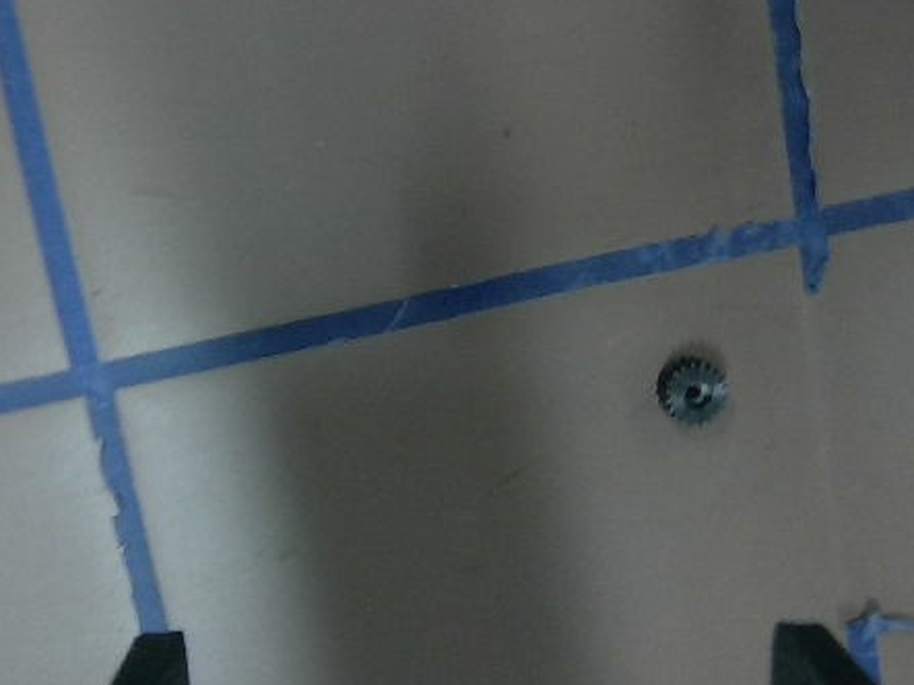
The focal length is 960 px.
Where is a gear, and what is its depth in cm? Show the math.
Location: (690, 384)
Opposite edges: (666, 365), (714, 413)
Apparent size = sqrt((714 - 666)**2 + (413 - 365)**2) = 68 px
True size ~ 2.4 cm
Depth = focal length * true size / apparent size = 960 * 2.4 / 68 = 33.9 cm
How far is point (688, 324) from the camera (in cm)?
32.1
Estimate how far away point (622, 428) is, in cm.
32.6
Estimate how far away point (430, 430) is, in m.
0.32
